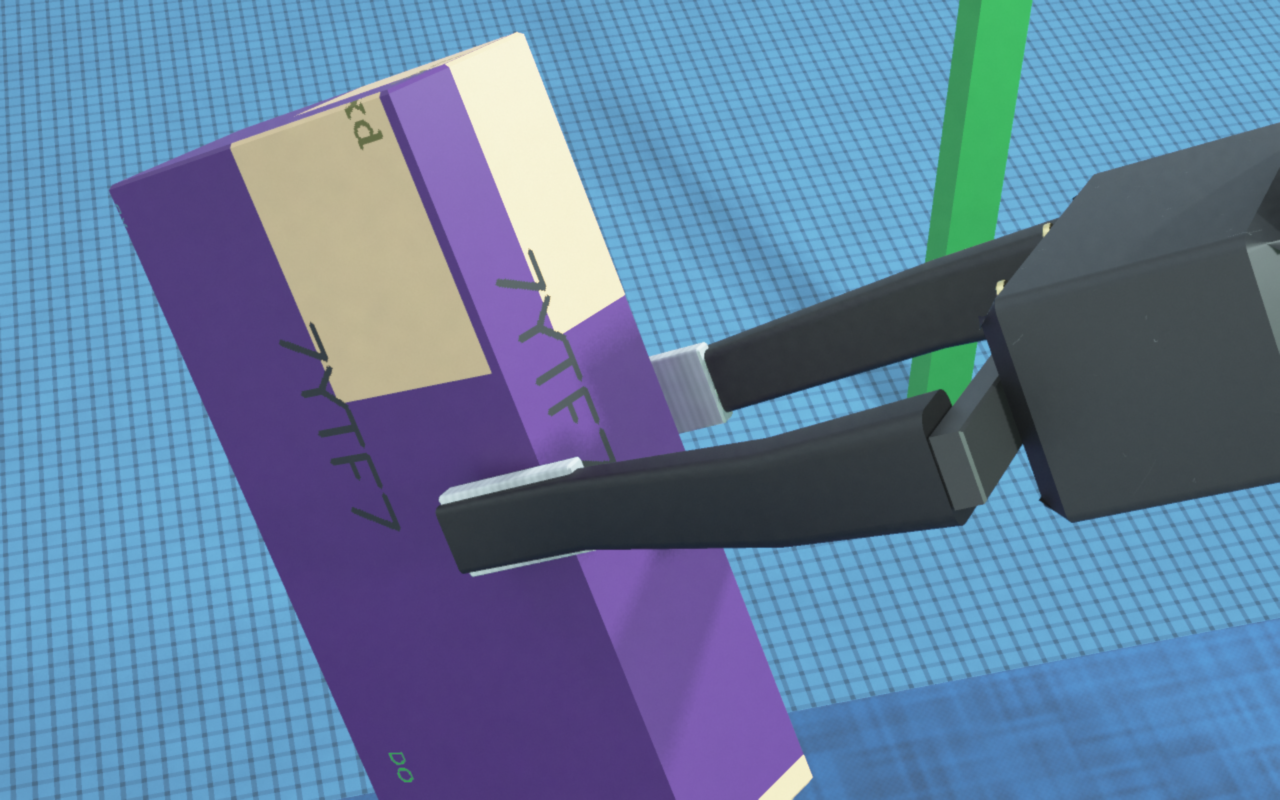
1. How far from the camera would you say the spot at x=172, y=347 is? Answer in a sentence.
It's about 201.1 cm away.
2. Give me the depth of the spot at x=329, y=521. Tell me briefly.
Depth: 43.9 cm.
3. Going by depth from the camera, is the box located at x=423, y=368 the nearer one relative to the spot at x=213, y=27? True or false?
true
4. For the log: distance between the box located at x=423, y=368 and the spot at x=1099, y=361? Tell me briefly.
approx 13.5 cm
5. What depth would a depth sensor at the camera report for the spot at x=656, y=750? Tell me briefly.
About 40.8 cm.
6. Nearer to camera: the spot at x=1099, y=361, or the spot at x=743, y=238? Answer in a sentence.
That's the spot at x=1099, y=361.
7. distance from camera to the spot at x=432, y=513? Answer in a sentence.
The camera is 41.9 cm from the spot at x=432, y=513.
8. Taking depth into account, what's the distance between the spot at x=213, y=27 and the spot at x=329, y=521? Tell me briefly.
Roughly 205.9 cm in a straight line.
